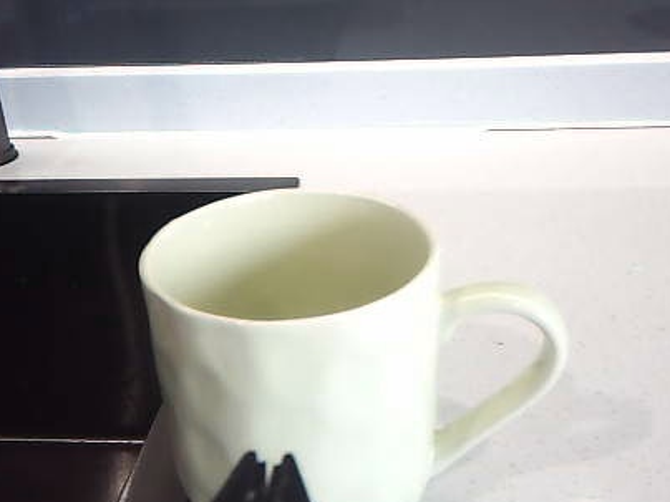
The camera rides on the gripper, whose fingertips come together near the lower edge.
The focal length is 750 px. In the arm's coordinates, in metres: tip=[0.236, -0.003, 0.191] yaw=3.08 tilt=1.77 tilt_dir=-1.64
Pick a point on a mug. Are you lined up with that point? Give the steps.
Mug: pixel (302, 355)
Going straight down, the gripper lands: below the picture
Gap right in the picture ≈ -0.004 m
Gap up in the picture ≈ 0.088 m
Picture right, in the arm's axes = (cos(yaw), sin(yaw)) = (cos(3.08), sin(3.08)) = (-0.998, 0.062)
Picture up, in the arm's axes = (-sin(yaw), cos(yaw)) = (-0.062, -0.998)
Move = gap right · picture right + gap up · picture up = -0.004 · (-0.998, 0.062) + 0.088 · (-0.062, -0.998) = (-0.001, -0.088) m
Target = tip + move = (0.236, -0.003) + (-0.001, -0.088) = (0.235, -0.091) m
Distance to move = √((-0.001)² + (-0.088)²) = 0.088 m
Lined up (within 0.02 m)? 0.088 ≥ 0.02, so no
